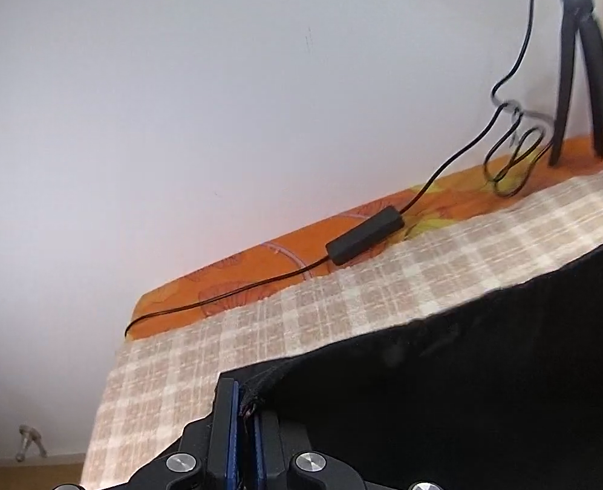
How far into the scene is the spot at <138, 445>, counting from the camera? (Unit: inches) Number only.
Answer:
8.3
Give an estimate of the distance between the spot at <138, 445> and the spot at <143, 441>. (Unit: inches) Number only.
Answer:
0.2
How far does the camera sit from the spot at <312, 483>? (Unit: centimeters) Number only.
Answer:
6.6
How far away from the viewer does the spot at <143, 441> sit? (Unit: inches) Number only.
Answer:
8.3
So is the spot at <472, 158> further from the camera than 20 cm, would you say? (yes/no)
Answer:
Yes
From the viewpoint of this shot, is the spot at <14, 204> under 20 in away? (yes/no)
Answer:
Yes
